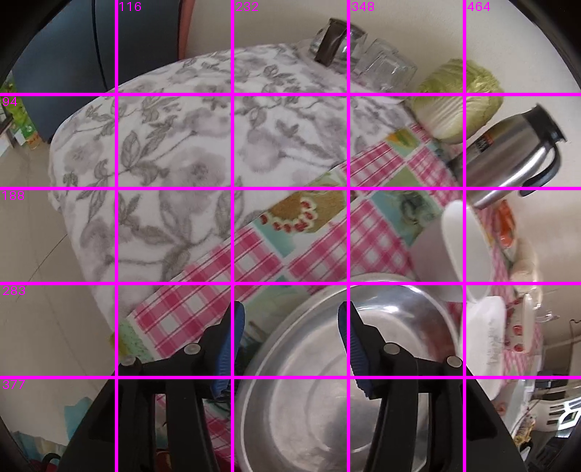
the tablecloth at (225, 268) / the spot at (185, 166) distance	4.3 inches
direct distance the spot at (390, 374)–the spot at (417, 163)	13.4 inches
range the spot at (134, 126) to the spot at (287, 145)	7.4 inches
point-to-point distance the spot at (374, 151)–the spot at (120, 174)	12.2 inches
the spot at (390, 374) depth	2.5 inches
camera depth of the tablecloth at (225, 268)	6.7 inches
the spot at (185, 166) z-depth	7.4 inches
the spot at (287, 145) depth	9.0 inches
